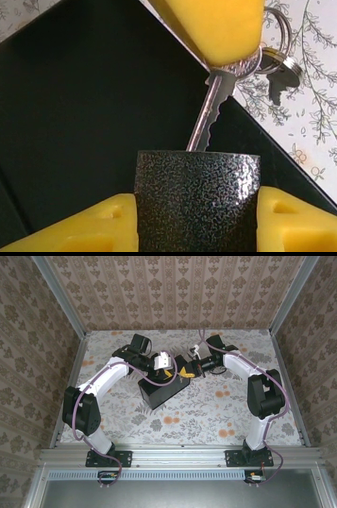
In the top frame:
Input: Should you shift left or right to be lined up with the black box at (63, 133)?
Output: Left.
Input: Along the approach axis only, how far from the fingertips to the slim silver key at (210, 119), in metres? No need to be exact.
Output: 0.02 m.
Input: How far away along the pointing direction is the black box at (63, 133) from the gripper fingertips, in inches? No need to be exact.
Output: 1 in.
